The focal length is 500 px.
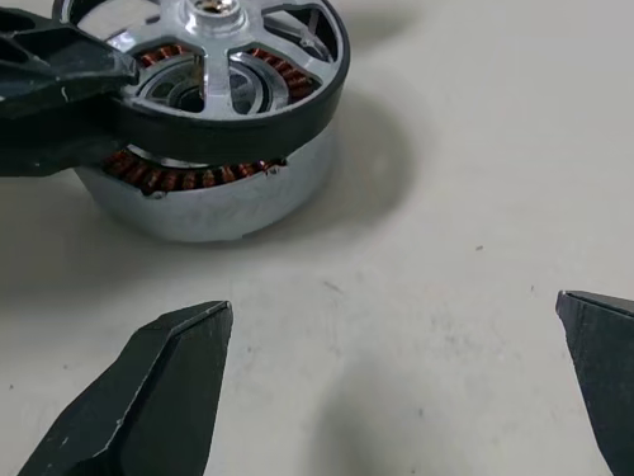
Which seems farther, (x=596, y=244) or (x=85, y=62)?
(x=596, y=244)

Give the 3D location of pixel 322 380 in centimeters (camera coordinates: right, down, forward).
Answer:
(0.2, 4.0, 13.8)

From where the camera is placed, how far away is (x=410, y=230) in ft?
0.545

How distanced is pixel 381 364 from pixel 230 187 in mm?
67

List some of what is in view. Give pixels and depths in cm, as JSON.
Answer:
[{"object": "motor housing", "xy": [211, 201], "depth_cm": 14.7}, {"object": "spoked rotor", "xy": [211, 29], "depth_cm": 14.4}]

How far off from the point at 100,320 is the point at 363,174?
0.324ft

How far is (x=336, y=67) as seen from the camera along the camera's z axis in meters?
0.150

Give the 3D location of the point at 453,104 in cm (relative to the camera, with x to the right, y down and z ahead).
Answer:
(5.4, -5.3, 19.8)

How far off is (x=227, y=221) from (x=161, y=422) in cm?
9.3

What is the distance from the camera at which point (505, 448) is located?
12.5 centimetres

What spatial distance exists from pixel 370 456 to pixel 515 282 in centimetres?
7.0

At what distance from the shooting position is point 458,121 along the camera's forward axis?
0.633 ft

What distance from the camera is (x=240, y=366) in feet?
0.463

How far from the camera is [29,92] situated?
0.110 metres

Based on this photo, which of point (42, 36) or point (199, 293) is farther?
point (199, 293)

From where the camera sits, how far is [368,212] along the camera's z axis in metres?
0.171

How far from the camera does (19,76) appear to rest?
0.364 ft

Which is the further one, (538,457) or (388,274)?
(388,274)
